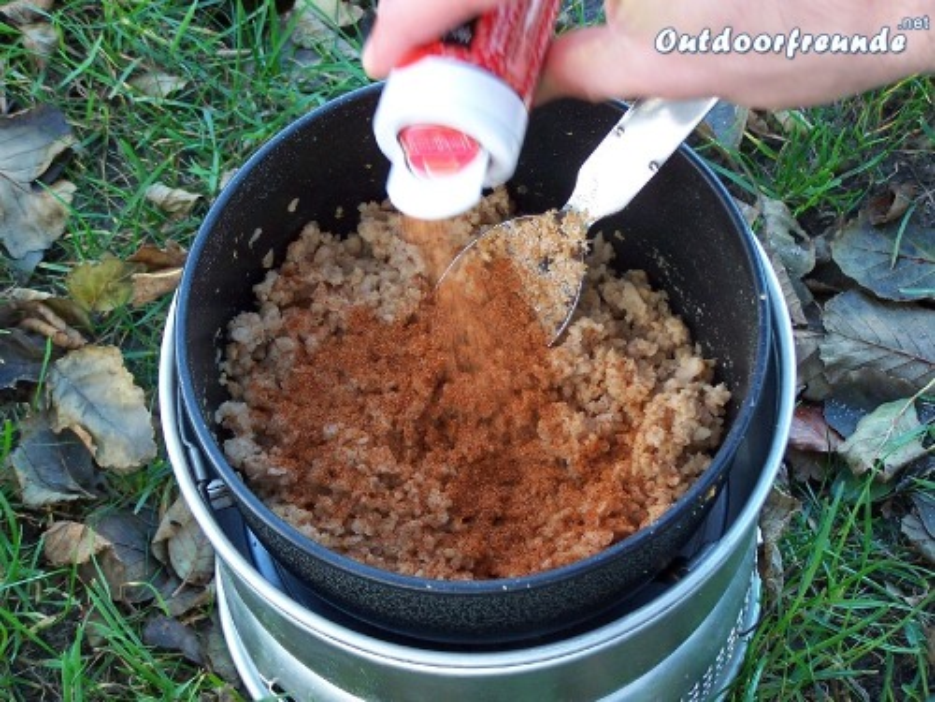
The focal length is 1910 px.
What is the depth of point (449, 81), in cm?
47.6
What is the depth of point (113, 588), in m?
0.648
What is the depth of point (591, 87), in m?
0.515
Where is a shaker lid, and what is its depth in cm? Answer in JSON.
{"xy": [436, 173], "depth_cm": 48.8}
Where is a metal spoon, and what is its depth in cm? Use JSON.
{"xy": [586, 204], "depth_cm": 58.8}
